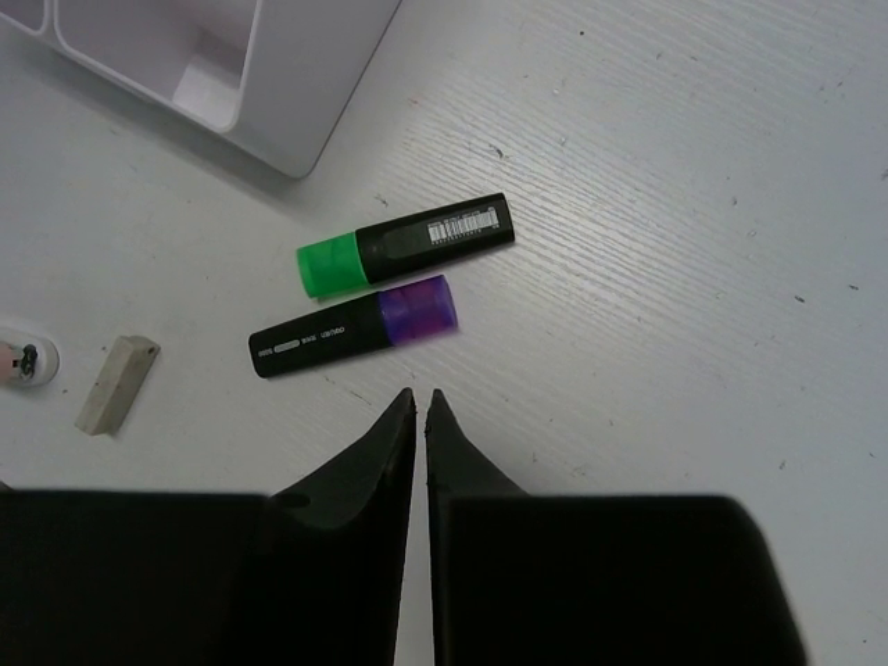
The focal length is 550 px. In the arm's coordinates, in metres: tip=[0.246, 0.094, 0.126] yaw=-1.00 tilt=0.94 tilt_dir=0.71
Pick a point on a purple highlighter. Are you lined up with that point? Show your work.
Purple highlighter: pixel (393, 318)
Going straight down, the gripper lands at: (473, 384)
Offset right in the image ≈ -0.036 m
Offset up in the image ≈ 0.030 m
Image right, in the arm's axes = (cos(yaw), sin(yaw)) = (cos(-1.00), sin(-1.00)) = (0.540, -0.841)
Image up, in the arm's axes = (-sin(yaw), cos(yaw)) = (0.841, 0.540)
Move = offset right × image right + offset up × image up = -0.036 × (0.540, -0.841) + 0.030 × (0.841, 0.540) = (0.006, 0.046) m
Goal = tip + move = (0.246, 0.094) + (0.006, 0.046) = (0.252, 0.140) m
Length of the move = √(0.006² + 0.046²) = 0.046 m
Lined up (within 0.02 m)? 0.046 ≥ 0.02, so no
